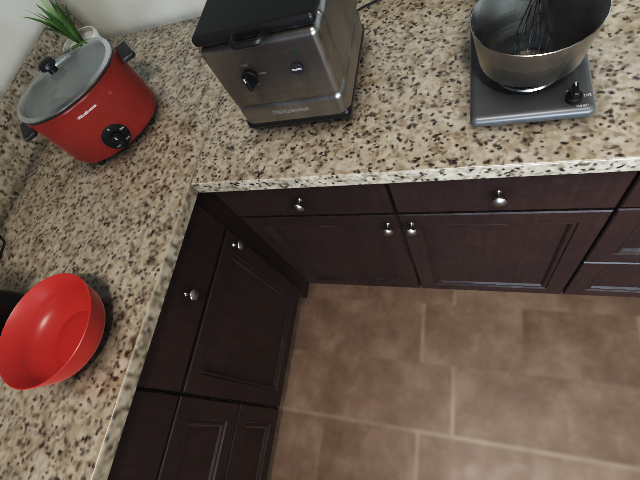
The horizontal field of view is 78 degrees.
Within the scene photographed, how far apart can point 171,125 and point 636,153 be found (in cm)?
101.6

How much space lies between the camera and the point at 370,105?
855 mm

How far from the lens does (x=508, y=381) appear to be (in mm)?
1344

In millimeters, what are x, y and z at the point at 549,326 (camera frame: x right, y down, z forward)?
(801, 302, 1374)

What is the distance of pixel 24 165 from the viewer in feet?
3.87

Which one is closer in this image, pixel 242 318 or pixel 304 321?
pixel 242 318

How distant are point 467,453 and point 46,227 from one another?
144.2cm

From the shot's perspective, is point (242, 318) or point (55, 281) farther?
point (242, 318)

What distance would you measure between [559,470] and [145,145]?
5.063 feet

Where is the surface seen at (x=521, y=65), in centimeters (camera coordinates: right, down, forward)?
(31.8, -27.5, 62.1)

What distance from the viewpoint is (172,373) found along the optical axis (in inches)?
36.24

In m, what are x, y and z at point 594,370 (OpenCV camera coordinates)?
(0.892, 0.424, 1.279)

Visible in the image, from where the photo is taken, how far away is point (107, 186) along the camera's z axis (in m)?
1.04

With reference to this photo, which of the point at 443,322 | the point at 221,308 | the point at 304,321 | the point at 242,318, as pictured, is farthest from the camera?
the point at 304,321

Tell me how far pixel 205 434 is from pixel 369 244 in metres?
0.69

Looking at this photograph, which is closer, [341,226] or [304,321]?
[341,226]

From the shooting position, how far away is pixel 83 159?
41.79 inches

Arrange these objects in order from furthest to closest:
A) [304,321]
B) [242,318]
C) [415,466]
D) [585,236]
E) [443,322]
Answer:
[304,321], [443,322], [415,466], [242,318], [585,236]

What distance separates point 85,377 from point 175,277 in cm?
26.7

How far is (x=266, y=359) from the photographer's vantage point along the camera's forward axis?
136.5 centimetres

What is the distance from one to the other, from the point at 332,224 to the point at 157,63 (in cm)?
74.9

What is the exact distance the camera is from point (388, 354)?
151.2cm

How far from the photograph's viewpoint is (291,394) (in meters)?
1.57
